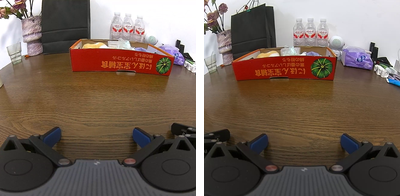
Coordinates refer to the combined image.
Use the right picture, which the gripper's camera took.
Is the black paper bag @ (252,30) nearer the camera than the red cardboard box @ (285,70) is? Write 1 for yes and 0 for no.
0

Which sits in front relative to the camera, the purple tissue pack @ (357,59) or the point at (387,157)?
the point at (387,157)

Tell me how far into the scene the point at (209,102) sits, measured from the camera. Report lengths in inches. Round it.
9 in

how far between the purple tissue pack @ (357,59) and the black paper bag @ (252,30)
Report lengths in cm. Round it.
53 cm

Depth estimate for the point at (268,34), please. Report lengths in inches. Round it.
19 in

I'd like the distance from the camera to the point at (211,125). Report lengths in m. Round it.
0.17 m

